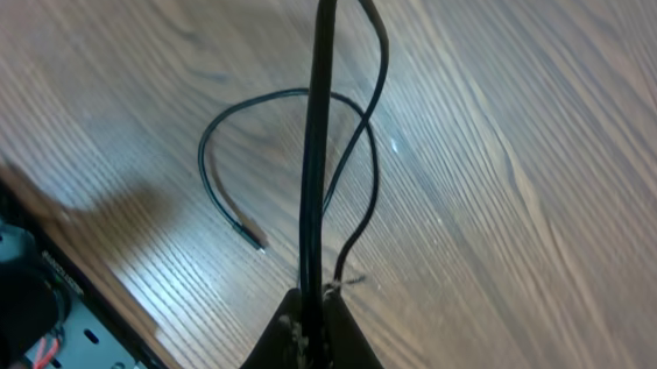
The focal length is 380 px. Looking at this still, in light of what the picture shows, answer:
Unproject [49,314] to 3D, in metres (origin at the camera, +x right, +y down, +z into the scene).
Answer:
(-0.221, 0.103, 0.293)

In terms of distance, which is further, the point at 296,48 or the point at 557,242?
the point at 557,242

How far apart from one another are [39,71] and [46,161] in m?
0.071

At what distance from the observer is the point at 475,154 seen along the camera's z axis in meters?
0.326

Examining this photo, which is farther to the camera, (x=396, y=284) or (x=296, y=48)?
(x=396, y=284)

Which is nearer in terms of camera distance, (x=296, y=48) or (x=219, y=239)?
(x=296, y=48)

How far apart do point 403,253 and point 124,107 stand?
0.265 m

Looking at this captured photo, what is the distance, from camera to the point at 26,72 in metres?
0.283

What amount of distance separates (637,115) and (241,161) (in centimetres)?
34.2

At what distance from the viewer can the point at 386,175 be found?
0.324 metres

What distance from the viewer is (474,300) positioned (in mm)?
358

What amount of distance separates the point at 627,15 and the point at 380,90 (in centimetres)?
21.1

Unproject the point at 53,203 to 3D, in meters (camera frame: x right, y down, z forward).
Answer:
(-0.230, 0.016, 0.307)

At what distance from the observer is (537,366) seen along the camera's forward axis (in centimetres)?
37.9

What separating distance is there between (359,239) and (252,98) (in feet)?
0.494

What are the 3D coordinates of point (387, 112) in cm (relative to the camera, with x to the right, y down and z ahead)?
(4.8, -6.0, 31.2)

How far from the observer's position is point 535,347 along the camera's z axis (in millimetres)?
374

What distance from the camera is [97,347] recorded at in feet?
1.036

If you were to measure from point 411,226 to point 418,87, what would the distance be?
11.9 cm

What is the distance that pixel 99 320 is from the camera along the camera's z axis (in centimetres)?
31.0

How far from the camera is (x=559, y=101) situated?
0.321 meters
